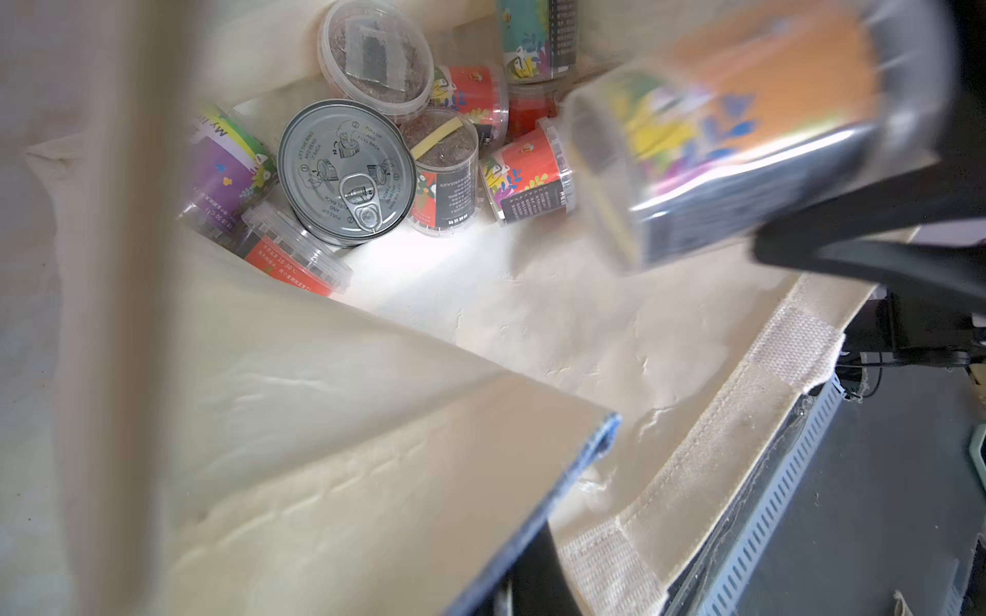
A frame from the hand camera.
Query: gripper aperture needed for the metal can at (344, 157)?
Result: Approximately 7.3 centimetres.
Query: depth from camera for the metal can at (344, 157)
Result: Depth: 19.8 centimetres.
